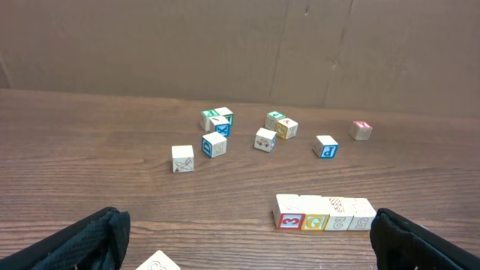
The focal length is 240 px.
Fingertips: closer than 50 centimetres to the blue-faced cube at (x=325, y=145)?
Yes
gripper to the small pale cube at (x=265, y=137): go left or go right?
Right
how far till the fingertips are even with the small pale cube at (x=265, y=137)
Answer in centimetres. Round it. Say it as you would aloud.
Thirty-two centimetres
